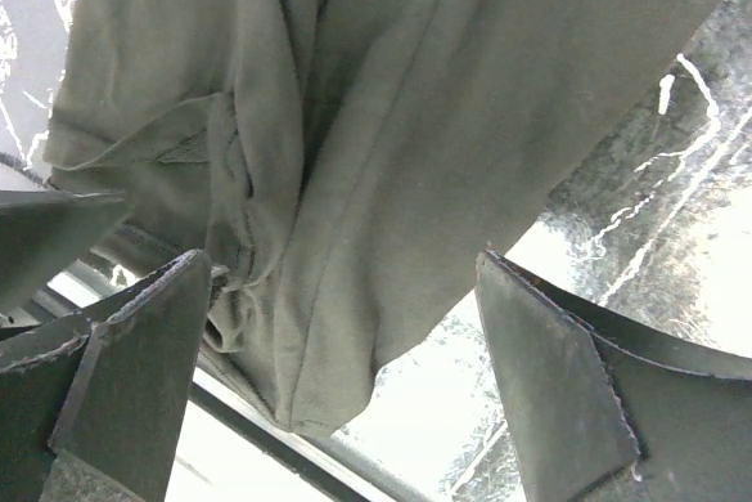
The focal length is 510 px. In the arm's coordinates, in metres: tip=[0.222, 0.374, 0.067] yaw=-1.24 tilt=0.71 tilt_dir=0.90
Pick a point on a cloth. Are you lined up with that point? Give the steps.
Cloth: pixel (338, 86)
Spot straight below the gripper: (390, 220)
Error right in the image ≈ -0.023 m
Error up in the image ≈ 0.047 m
Image right, in the arm's axes = (cos(yaw), sin(yaw)) = (cos(-1.24), sin(-1.24)) = (0.325, -0.946)
Image up, in the arm's axes = (-sin(yaw), cos(yaw)) = (0.946, 0.325)
Move = error right × image right + error up × image up = -0.023 × (0.325, -0.946) + 0.047 × (0.946, 0.325) = (0.037, 0.037) m
Target = tip + move = (0.222, 0.374) + (0.037, 0.037) = (0.259, 0.411) m
Length of the move = √(0.037² + 0.037²) = 0.052 m
Lined up (within 0.02 m)? 0.052 ≥ 0.02, so no
